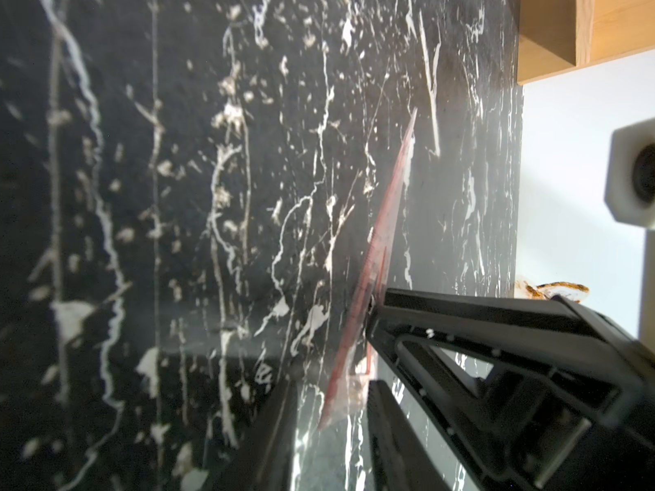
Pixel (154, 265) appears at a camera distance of 7 cm.
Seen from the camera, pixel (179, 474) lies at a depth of 7 cm.
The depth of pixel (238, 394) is 9 cm.
